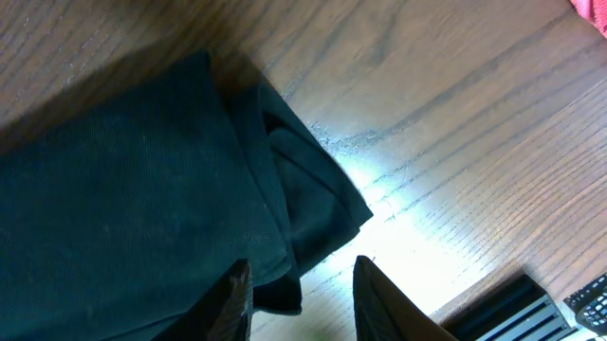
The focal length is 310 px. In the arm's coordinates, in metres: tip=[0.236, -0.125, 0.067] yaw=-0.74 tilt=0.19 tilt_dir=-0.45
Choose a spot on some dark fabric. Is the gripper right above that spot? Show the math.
Dark fabric: at (180, 184)
Where the gripper would land: (275, 180)
Offset right in the image ≈ -0.049 m
Offset up in the image ≈ 0.002 m
Image right, in the arm's axes = (cos(yaw), sin(yaw)) = (cos(-0.74), sin(-0.74)) = (0.738, -0.674)
Image up, in the arm's axes = (-sin(yaw), cos(yaw)) = (0.674, 0.738)
Move = offset right × image right + offset up × image up = -0.049 × (0.738, -0.674) + 0.002 × (0.674, 0.738) = (-0.035, 0.035) m
New position = tip + move = (0.236, -0.125) + (-0.035, 0.035) = (0.201, -0.090) m
Distance to move = √((-0.035)² + 0.035²) = 0.049 m
Lined up (within 0.02 m)? 0.049 ≥ 0.02, so no
